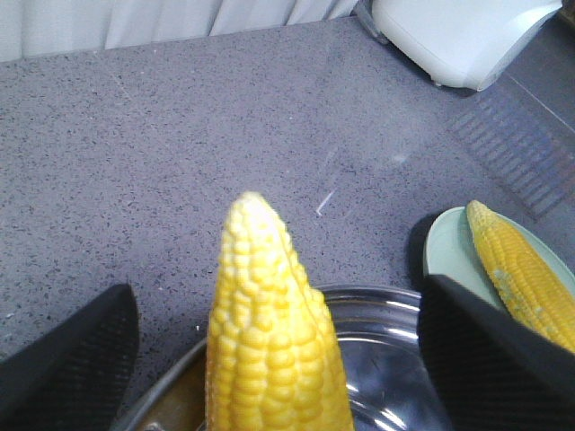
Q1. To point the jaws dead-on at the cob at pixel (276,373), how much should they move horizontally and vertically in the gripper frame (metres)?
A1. 0.001 m to the left / 0.014 m down

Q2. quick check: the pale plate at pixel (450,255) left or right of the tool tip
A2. right

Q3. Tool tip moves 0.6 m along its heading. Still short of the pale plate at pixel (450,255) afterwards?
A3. no

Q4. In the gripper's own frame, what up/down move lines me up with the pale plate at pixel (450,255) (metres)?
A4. 0.137 m down

